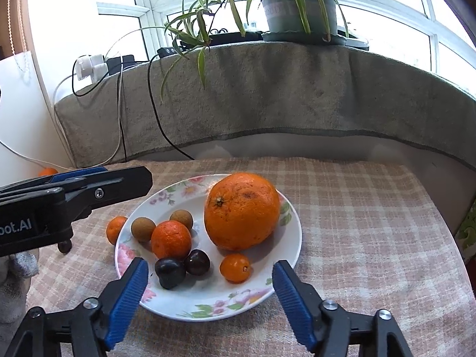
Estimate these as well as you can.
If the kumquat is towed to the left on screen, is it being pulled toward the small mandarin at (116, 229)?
yes
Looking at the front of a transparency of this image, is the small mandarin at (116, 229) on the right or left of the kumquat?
left
